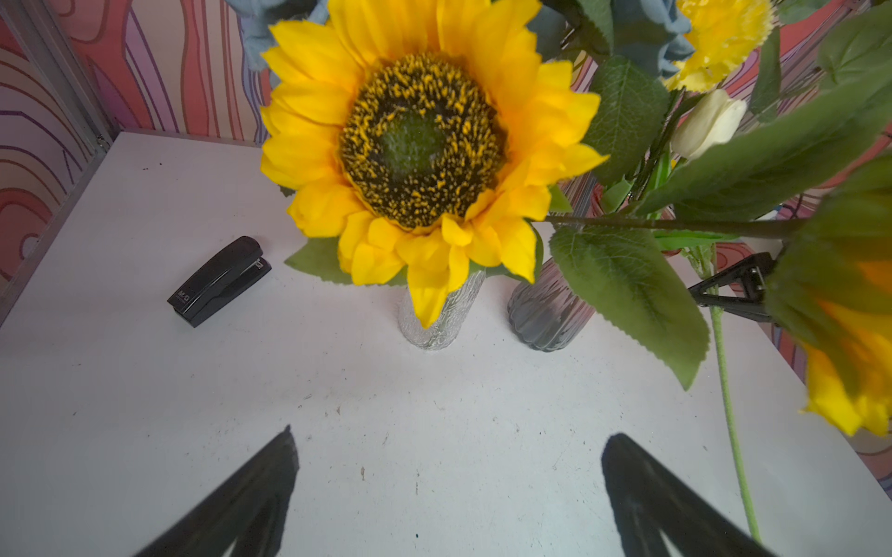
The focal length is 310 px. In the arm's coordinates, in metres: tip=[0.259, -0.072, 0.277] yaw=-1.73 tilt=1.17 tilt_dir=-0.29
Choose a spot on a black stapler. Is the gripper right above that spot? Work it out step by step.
Black stapler: pixel (219, 279)
Going straight down, the gripper lands at: (365, 513)
Offset right in the picture ≈ -0.190 m
Offset up in the picture ≈ 0.187 m
Picture right, in the arm's axes = (cos(yaw), sin(yaw)) = (cos(-1.73), sin(-1.73)) = (-0.159, -0.987)
Picture up, in the arm's axes = (-sin(yaw), cos(yaw)) = (0.987, -0.159)
Move = offset right · picture right + offset up · picture up = -0.190 · (-0.159, -0.987) + 0.187 · (0.987, -0.159) = (0.215, 0.158) m
Goal = tip + move = (0.259, -0.072) + (0.215, 0.158) = (0.474, 0.086) m
Distance to move = √(0.215² + 0.158²) = 0.267 m
Lined up (within 0.02 m)? 0.267 ≥ 0.02, so no
